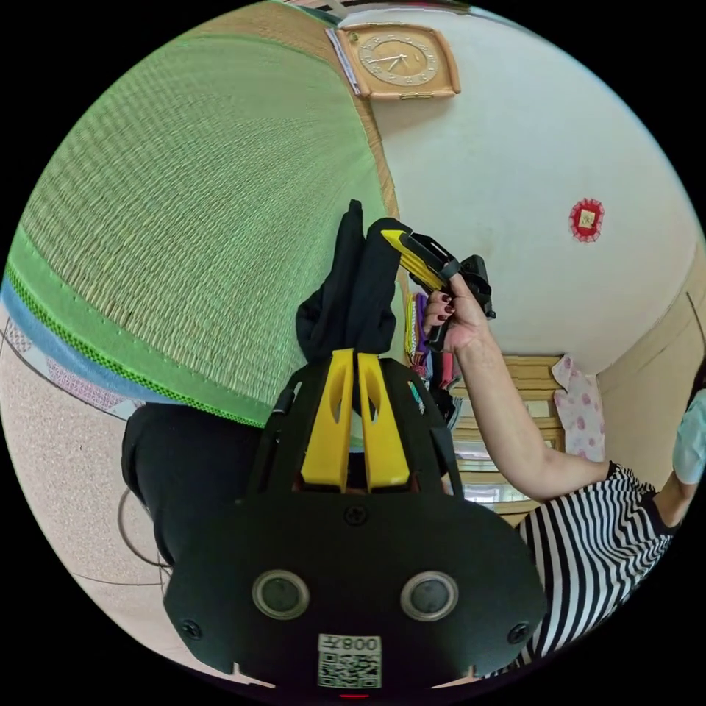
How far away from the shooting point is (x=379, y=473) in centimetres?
6.3

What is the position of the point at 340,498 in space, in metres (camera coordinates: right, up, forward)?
(-0.004, -0.039, 0.051)

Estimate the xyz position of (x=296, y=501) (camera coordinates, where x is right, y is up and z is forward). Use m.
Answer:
(-0.017, -0.040, 0.050)

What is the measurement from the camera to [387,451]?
70 millimetres

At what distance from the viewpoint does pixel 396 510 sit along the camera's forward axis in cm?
4.8

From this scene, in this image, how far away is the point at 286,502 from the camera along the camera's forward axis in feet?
0.16

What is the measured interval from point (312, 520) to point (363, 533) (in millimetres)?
14

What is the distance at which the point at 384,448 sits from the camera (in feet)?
0.23

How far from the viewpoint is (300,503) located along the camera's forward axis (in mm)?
49

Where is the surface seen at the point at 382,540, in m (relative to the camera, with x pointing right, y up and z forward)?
(0.007, -0.046, 0.041)

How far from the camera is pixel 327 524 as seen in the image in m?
0.04

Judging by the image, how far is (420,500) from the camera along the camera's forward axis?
5.0 cm

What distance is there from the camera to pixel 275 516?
0.150 ft

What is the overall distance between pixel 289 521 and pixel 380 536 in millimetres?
25
